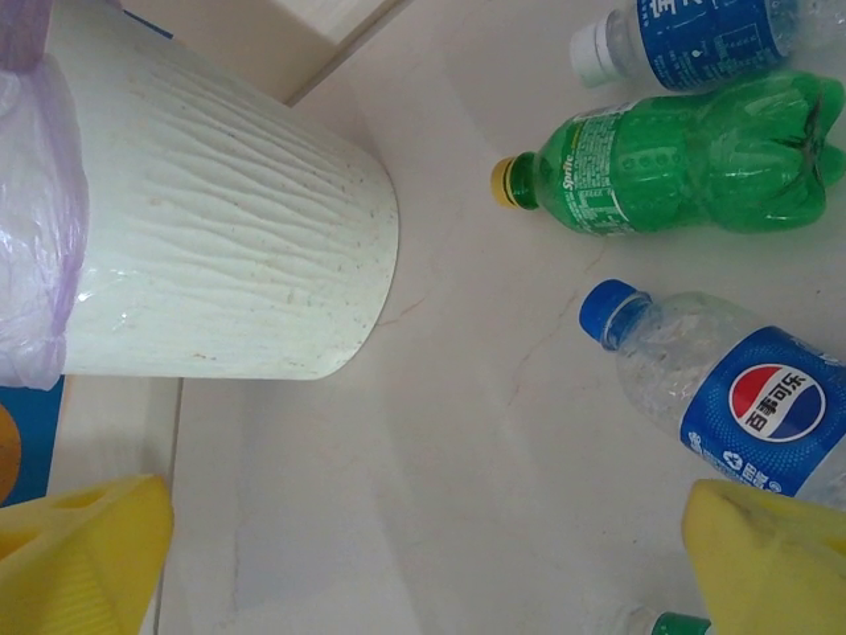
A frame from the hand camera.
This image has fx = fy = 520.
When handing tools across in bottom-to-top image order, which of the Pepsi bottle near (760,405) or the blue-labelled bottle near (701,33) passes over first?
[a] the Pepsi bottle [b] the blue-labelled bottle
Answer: a
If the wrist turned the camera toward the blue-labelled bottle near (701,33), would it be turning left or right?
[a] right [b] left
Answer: a
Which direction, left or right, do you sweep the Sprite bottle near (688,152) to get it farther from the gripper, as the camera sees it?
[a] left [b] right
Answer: b
